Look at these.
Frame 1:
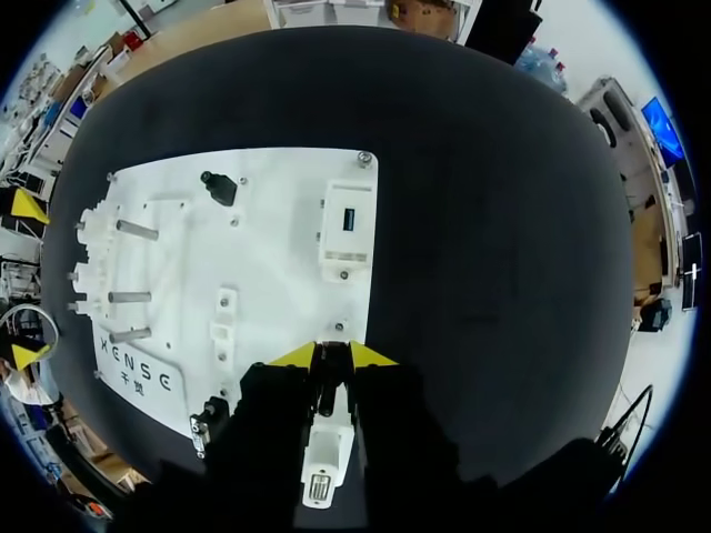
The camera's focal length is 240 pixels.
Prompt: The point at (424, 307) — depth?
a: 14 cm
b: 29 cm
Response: a

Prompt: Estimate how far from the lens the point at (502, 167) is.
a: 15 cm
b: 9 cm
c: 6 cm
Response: a

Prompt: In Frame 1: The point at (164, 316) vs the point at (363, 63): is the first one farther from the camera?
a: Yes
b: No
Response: b

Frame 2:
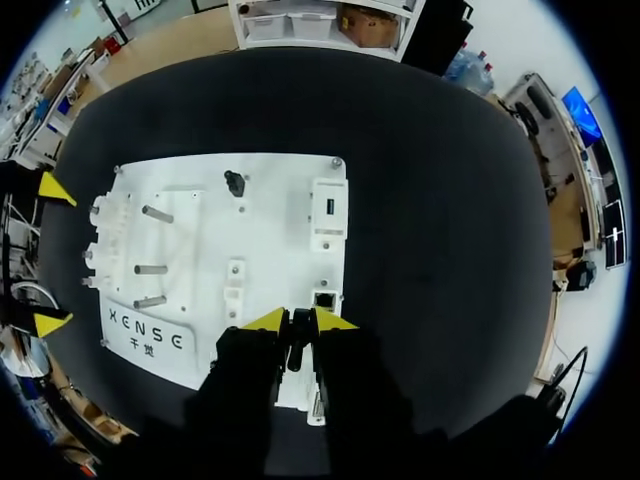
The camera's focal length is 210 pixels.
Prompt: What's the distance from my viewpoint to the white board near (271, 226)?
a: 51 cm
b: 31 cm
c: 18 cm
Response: c

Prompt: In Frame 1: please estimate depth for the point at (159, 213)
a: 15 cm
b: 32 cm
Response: a

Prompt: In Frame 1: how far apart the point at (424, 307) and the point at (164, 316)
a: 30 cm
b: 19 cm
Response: b

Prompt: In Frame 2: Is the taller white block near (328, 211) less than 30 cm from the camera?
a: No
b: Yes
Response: b

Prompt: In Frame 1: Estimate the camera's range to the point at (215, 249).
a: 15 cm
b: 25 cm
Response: a

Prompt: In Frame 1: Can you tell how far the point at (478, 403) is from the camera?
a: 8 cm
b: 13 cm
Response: b

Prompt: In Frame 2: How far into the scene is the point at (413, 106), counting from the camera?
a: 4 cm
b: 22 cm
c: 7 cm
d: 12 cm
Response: b

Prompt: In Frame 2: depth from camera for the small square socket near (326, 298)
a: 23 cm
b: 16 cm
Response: b

